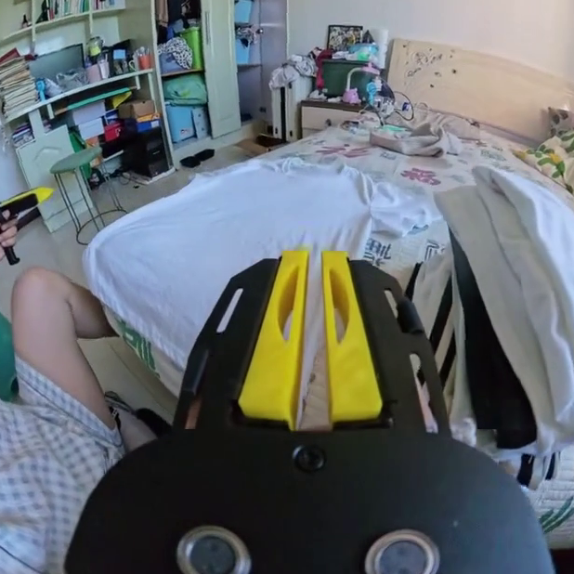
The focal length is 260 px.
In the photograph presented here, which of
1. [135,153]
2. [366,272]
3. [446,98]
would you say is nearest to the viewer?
[366,272]

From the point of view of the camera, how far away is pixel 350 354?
7.3 centimetres

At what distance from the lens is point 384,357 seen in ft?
0.23

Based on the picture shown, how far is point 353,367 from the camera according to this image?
0.07 metres

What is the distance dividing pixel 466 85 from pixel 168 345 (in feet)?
8.77

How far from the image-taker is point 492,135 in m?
1.41

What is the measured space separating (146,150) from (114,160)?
61.6 centimetres

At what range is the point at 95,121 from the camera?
1.72 meters

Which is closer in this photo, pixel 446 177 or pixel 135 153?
pixel 446 177

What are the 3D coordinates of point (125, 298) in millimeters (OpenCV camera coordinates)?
(-324, 30, 473)

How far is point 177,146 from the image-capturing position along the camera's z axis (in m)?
2.36

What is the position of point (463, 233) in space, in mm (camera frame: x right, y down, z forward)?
(205, -59, 255)

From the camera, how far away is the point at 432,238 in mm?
519

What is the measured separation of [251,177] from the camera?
0.78 meters

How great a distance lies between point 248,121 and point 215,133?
60.0cm

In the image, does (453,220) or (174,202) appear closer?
(453,220)

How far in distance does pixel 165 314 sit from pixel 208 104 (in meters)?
2.73

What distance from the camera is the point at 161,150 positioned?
2114 millimetres

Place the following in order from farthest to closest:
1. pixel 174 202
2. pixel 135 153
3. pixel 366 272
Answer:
pixel 135 153 → pixel 174 202 → pixel 366 272

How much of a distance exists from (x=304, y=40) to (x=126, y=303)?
3.08 meters

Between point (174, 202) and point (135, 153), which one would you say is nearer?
point (174, 202)

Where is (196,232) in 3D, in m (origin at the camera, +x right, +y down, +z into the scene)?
(-0.209, -0.120, 0.570)

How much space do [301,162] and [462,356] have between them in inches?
32.73
